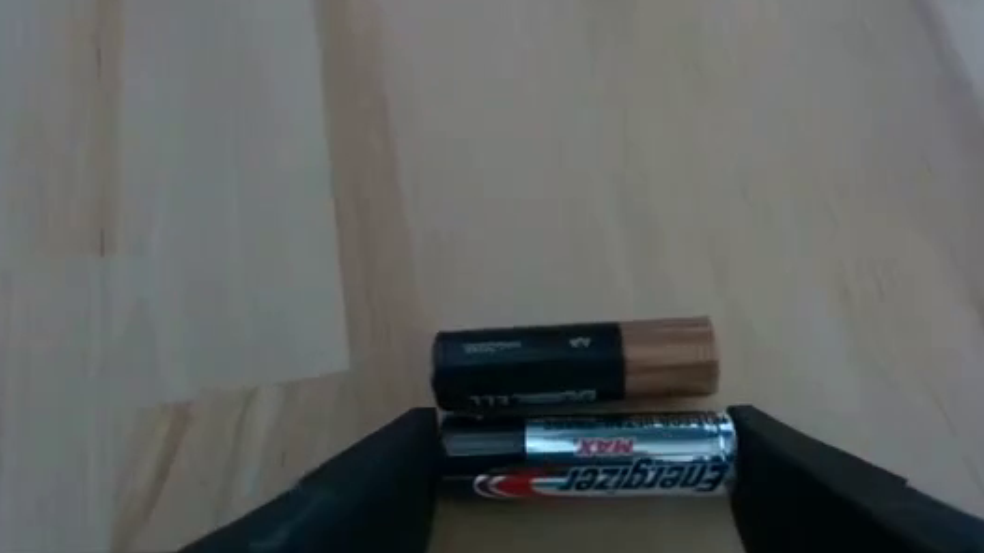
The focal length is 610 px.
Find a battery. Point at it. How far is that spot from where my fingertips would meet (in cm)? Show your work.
Where the fingertips would meet: pixel (576, 432), depth ~ 10.9 cm
Battery: pixel (665, 453), depth ~ 9.3 cm
Ahead = object depth - fingertip depth = 9.3 - 10.9 = -1.6 cm
Right of the fingertips ~ 1.2 cm
Down from the fingertips ~ 0.0 cm
Distance = sqrt(ahead**2 + right**2 + down**2) = sqrt((-1.6)**2 + 1.2**2 + 0.0**2) = 2.0 cm
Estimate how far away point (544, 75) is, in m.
0.125
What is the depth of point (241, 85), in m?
0.128
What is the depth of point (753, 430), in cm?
9.3
